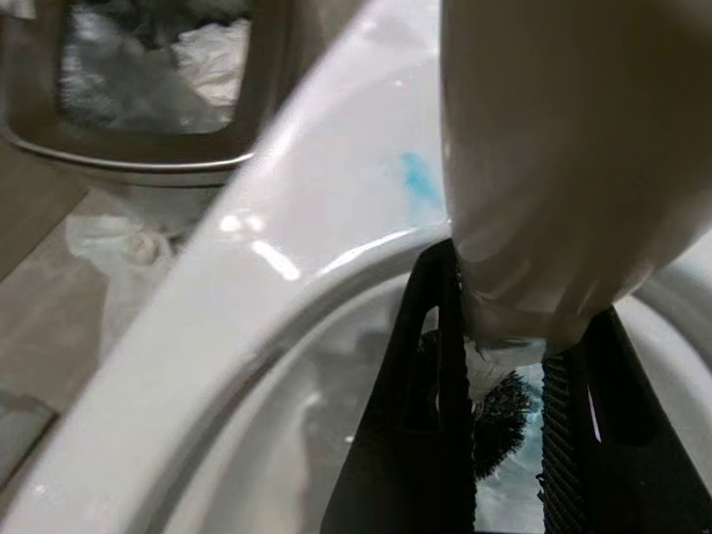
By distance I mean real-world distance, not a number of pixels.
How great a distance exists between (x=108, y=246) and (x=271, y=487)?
44.6cm

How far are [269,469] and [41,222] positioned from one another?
48.2 cm

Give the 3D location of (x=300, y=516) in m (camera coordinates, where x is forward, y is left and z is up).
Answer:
(0.353, 0.033, -0.150)

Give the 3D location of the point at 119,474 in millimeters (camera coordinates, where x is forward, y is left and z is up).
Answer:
(238, 90, -81)

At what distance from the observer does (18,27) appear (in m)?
0.410

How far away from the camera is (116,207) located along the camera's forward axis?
0.705 metres

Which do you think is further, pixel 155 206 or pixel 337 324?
pixel 155 206

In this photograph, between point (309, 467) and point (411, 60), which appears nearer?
point (411, 60)

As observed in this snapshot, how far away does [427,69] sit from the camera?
25.8cm

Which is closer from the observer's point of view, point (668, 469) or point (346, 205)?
point (668, 469)

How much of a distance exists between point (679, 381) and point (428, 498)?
280 millimetres

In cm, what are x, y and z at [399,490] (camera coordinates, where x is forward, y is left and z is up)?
(7.4, -0.6, -2.9)

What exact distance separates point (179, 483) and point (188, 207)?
31.8 cm

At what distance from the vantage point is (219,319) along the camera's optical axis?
246 millimetres

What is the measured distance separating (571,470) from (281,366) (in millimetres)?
232

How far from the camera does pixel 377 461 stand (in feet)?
0.258

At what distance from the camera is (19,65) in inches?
16.10

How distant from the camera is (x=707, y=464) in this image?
0.958ft

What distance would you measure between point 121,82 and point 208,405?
11.55 inches

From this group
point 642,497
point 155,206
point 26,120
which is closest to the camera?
point 642,497

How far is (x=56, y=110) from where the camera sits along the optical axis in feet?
1.345

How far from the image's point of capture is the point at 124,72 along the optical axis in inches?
17.75

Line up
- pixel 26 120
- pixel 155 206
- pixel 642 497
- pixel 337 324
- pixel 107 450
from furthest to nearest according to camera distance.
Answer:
1. pixel 155 206
2. pixel 26 120
3. pixel 337 324
4. pixel 107 450
5. pixel 642 497
